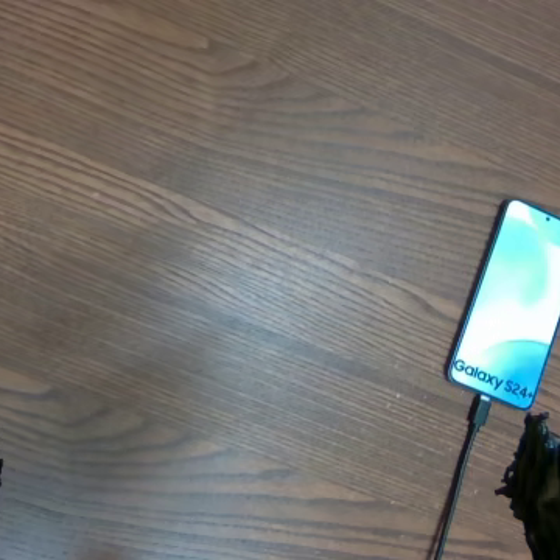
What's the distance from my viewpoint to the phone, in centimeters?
Roughly 39.6 centimetres.
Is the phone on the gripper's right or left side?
Right, as far as I can tell.
